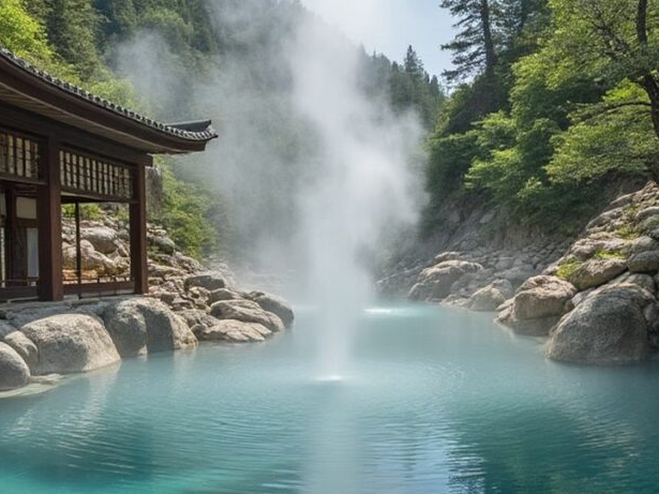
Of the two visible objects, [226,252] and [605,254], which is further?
[226,252]

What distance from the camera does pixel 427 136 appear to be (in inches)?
1839

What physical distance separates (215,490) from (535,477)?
2681 mm

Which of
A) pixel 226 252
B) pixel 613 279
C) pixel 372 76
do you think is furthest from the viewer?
pixel 372 76

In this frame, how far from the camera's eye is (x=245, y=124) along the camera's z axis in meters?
68.4

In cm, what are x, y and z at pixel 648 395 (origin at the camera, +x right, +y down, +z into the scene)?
(430, 201, 887)

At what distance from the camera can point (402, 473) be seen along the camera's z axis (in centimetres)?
573

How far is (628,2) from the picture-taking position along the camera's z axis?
13003 millimetres

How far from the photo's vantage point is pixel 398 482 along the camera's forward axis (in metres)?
5.47

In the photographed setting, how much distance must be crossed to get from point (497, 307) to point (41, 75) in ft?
56.8

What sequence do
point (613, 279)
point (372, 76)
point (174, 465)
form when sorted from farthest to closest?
point (372, 76) → point (613, 279) → point (174, 465)

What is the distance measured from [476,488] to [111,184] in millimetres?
12052

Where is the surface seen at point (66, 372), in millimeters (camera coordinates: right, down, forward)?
(-4322, 2071, 10870)

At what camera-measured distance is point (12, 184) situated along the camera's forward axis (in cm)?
1586

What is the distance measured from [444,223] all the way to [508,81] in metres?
8.80

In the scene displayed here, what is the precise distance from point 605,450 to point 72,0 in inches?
1815

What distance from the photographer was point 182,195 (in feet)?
112

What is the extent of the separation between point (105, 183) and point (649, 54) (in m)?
11.2

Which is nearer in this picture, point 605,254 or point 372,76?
point 605,254

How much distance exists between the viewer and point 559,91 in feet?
94.2

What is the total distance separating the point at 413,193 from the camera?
42.5 m

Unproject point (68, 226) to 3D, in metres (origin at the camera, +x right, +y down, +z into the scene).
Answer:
(-8.69, -0.66, 22.20)

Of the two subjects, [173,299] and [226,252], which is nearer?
[173,299]
